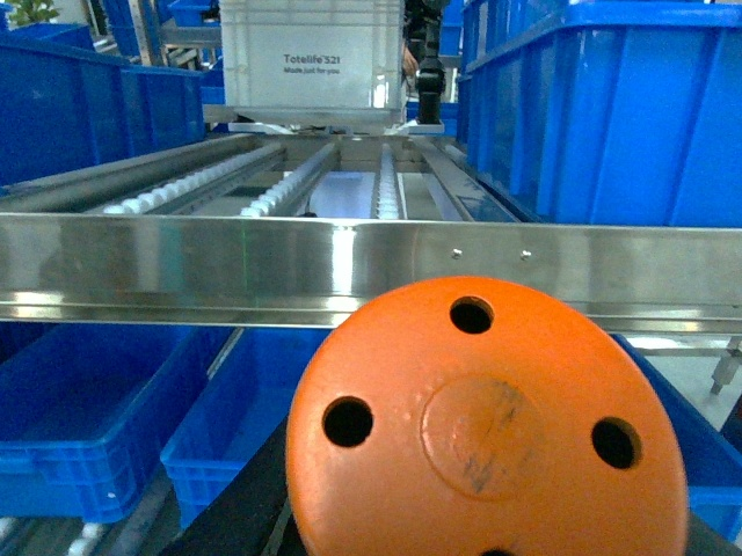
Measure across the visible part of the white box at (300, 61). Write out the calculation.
True span ~ 36.8 cm
Edge pixels: (224, 61), (401, 61)
Span in the image = 401 - 224 = 177 px
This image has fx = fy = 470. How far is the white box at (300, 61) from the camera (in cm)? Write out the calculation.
Distance = focal length * true span / span in the image = 470 * 36.8 / 177 = 97.7 cm
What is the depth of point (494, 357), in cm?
7.2
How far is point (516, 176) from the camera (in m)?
0.50
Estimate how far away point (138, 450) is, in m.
0.77
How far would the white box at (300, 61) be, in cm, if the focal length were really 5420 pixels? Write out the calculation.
Distance = focal length * true span / span in the image = 5420 * 36.8 / 177 = 1126.9 cm
